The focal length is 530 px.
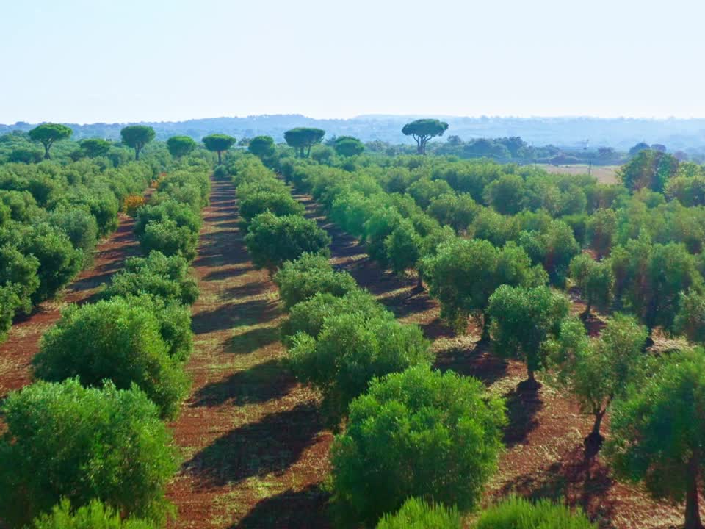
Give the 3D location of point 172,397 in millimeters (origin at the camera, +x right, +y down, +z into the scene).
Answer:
(-9164, 6793, 26312)

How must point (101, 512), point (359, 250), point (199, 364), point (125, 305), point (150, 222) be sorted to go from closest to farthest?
point (101, 512) → point (125, 305) → point (199, 364) → point (150, 222) → point (359, 250)

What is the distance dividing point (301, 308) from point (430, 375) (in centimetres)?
1341

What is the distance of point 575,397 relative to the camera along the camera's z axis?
97.0 feet

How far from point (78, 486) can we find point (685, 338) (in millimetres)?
42795

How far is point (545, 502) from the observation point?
16.4 metres

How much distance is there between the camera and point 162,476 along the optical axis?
19386mm

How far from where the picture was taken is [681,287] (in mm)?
43188

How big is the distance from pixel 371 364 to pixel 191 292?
21796 millimetres

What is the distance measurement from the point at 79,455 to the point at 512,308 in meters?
26.6

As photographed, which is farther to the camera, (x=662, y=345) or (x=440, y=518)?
(x=662, y=345)

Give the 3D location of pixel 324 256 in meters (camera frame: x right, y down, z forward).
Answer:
(-2.97, -0.89, 55.55)

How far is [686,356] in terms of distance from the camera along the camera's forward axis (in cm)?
2504

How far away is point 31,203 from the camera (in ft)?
241

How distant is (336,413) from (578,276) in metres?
31.4

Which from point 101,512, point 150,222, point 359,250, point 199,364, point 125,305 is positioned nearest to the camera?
point 101,512

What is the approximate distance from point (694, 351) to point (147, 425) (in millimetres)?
24333

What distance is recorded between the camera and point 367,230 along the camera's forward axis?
6405 centimetres

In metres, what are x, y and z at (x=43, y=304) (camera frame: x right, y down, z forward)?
(-31.14, 4.04, 51.19)

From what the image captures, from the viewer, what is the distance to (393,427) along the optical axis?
66.1 ft

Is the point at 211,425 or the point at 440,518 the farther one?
the point at 211,425

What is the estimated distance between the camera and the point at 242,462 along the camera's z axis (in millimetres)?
27542

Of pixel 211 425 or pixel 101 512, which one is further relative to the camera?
pixel 211 425
